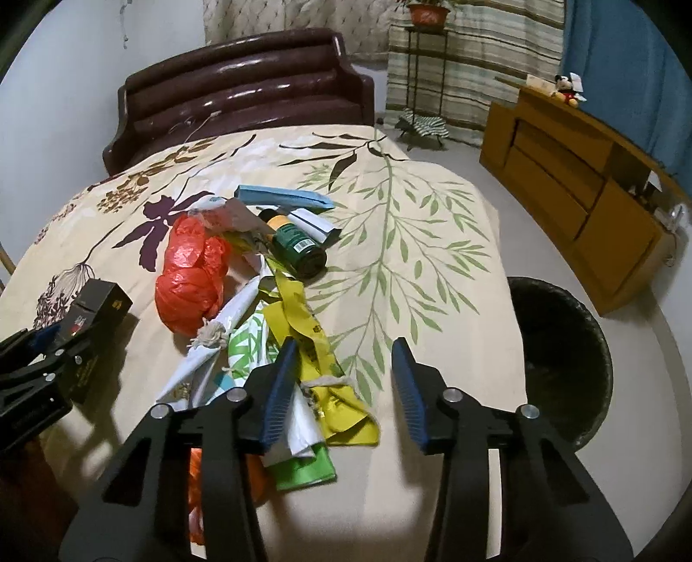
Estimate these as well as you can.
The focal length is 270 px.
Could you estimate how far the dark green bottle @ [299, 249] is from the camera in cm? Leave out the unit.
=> 16.5
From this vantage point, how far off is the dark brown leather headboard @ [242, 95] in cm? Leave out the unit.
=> 152.0
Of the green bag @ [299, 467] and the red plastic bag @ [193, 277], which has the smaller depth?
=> green bag
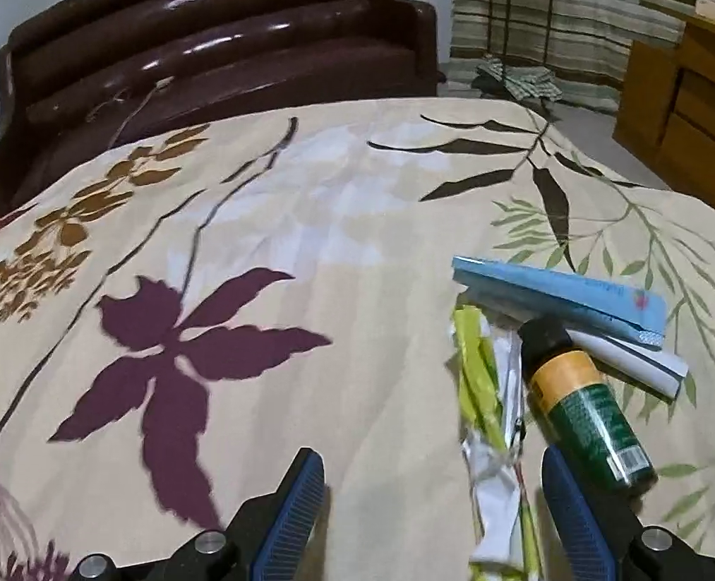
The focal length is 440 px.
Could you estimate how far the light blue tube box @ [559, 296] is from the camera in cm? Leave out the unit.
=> 14.5
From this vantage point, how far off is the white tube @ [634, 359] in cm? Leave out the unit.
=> 13.3
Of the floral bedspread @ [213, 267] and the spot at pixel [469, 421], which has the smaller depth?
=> spot at pixel [469, 421]
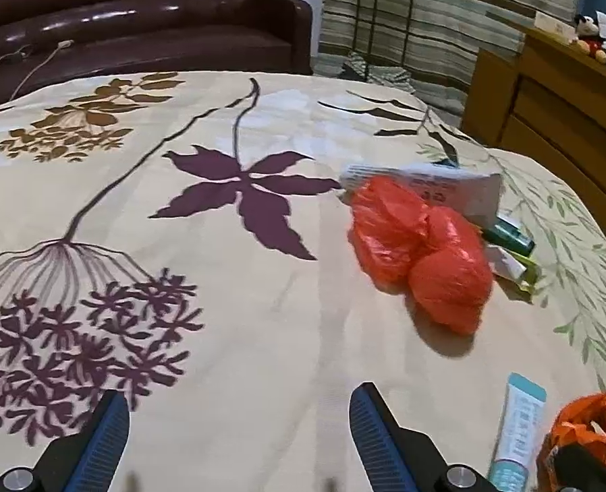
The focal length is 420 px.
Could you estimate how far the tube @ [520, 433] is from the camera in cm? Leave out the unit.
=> 14.9
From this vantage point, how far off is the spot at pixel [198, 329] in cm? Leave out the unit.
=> 17.9
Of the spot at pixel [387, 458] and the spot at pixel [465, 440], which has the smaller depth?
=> spot at pixel [387, 458]
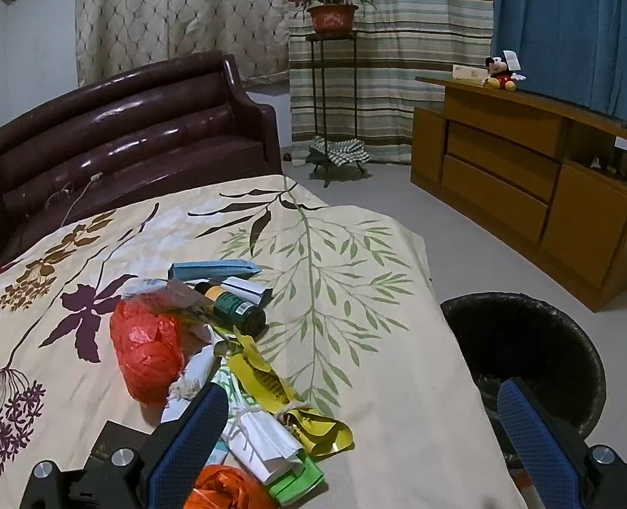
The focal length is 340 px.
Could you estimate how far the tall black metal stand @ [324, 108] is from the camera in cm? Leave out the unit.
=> 200.0
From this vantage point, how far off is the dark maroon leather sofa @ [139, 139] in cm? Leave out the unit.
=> 183.6
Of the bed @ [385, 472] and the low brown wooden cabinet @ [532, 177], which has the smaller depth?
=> bed
